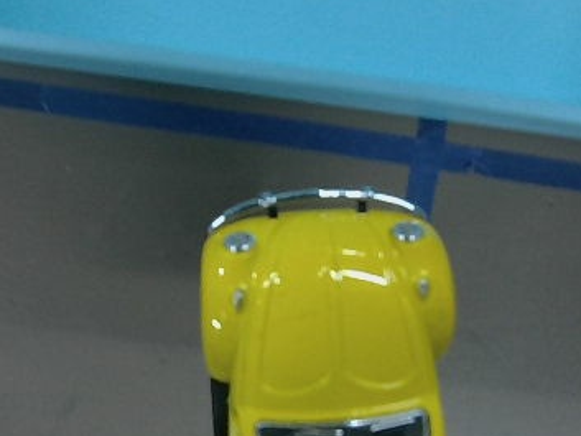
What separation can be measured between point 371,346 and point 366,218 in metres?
0.028

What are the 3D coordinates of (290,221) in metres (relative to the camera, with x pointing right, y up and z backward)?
(0.000, -0.001, -0.146)

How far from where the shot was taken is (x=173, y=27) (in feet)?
0.887

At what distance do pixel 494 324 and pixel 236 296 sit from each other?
163 millimetres

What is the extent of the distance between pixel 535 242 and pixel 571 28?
77 mm

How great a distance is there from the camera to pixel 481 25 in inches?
10.68

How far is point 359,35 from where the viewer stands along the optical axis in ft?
0.890

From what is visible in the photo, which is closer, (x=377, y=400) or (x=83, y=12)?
(x=377, y=400)

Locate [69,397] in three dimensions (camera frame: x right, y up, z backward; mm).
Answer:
(-81, -66, -278)

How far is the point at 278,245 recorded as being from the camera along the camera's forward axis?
140 mm

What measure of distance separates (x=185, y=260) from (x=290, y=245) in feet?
0.464

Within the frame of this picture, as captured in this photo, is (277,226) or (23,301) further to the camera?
(23,301)

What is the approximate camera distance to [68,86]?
271 mm

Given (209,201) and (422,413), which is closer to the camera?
(422,413)

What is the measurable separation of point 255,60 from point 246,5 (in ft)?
0.062

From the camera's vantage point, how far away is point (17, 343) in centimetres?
27.7

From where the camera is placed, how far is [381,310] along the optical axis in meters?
0.135

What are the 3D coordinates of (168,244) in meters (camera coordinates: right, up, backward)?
(-0.044, -0.010, -0.275)

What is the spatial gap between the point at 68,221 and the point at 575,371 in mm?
194

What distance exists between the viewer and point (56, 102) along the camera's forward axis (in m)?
0.272

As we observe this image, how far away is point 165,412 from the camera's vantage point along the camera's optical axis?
0.279 meters
